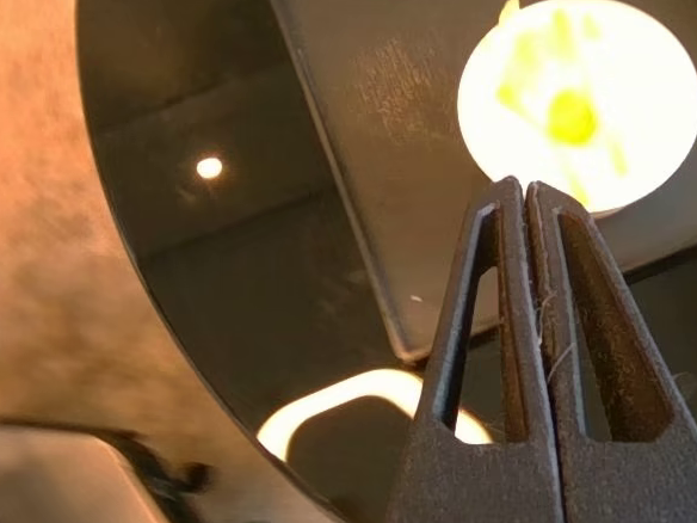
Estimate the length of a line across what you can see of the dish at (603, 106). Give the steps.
True span ≈ 12.4 cm
Edge pixels: (469, 57), (695, 141)
Apparent span = √((695 - 469)² + (141 - 57)²) = 241 px
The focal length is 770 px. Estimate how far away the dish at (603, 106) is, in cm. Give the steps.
Depth = focal length × true span / apparent span = 770 × 12.4 / 241 = 39.6 cm
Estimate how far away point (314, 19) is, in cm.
46.2
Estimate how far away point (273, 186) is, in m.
0.43
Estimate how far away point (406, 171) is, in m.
0.43
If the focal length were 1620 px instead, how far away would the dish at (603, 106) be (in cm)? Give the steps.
Depth = focal length × true span / apparent span = 1620 × 12.4 / 241 = 83.4 cm
